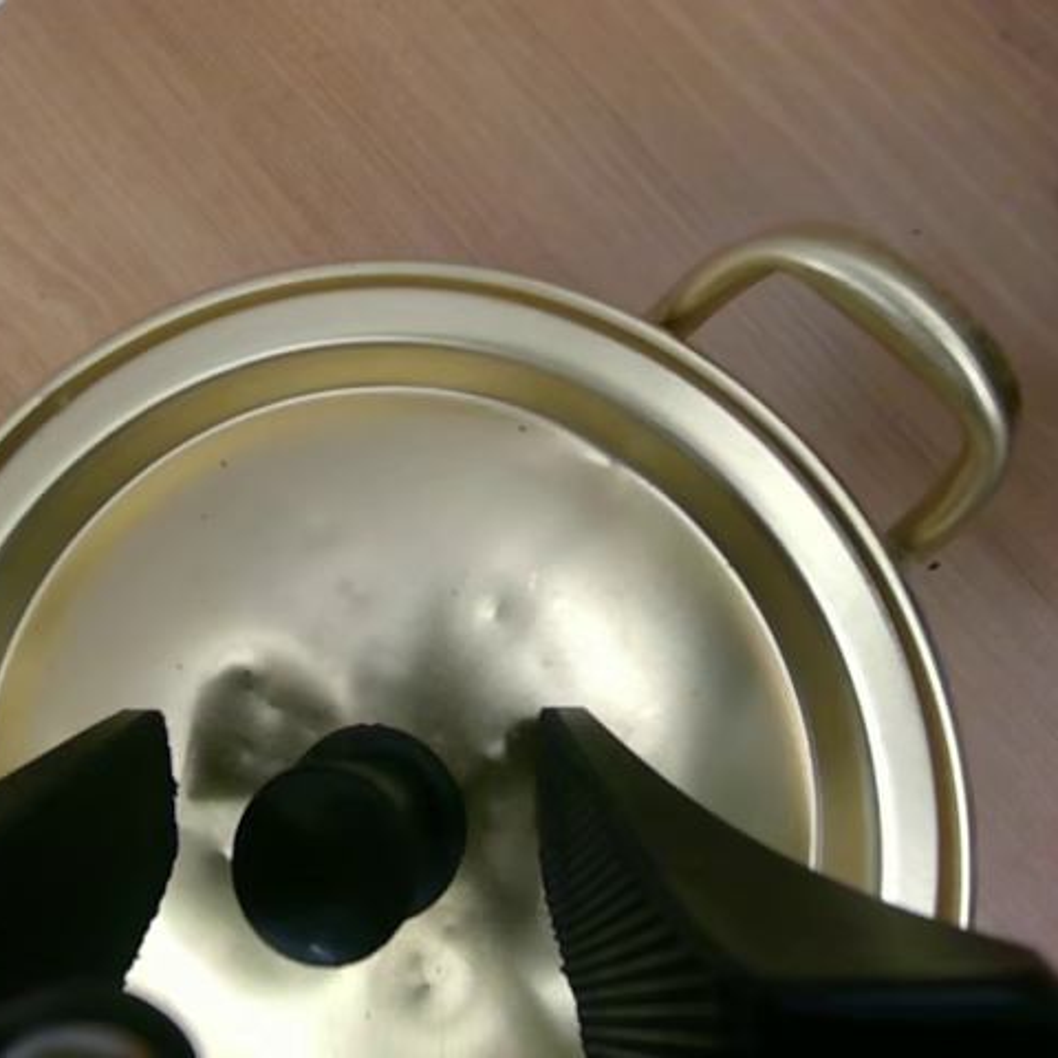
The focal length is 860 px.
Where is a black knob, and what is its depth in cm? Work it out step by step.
Pixel: (349, 843)
Opposite edges: (287, 772), (407, 916)
Size in pixels = √((407 - 287)² + (916 - 772)²) = 187 px
True size ≈ 2.3 cm
Distance = focal length · true size / size in pixels = 860 · 2.3 / 187 = 10.6 cm
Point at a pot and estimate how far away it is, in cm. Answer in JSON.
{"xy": [437, 501], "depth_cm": 14.0}
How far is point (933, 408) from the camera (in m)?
0.199
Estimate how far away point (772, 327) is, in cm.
20.4
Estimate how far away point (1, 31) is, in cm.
23.4
